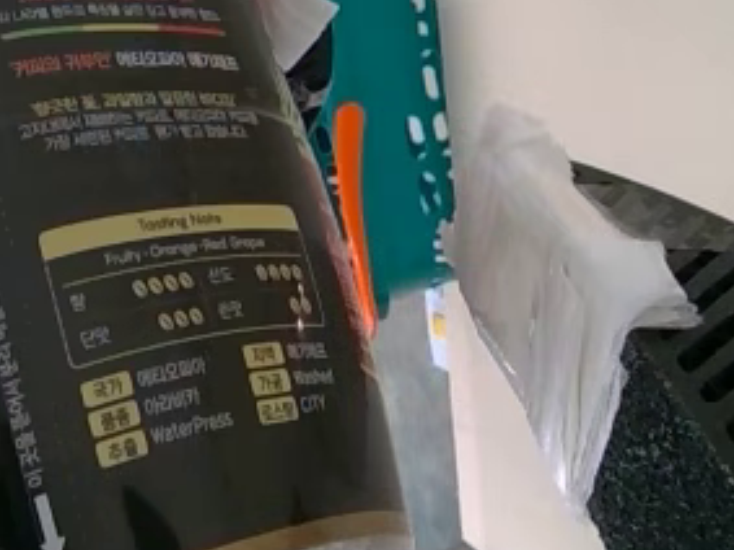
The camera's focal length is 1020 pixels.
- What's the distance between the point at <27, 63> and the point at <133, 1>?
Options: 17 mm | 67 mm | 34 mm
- 17 mm
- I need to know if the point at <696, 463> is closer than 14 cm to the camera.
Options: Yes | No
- Yes
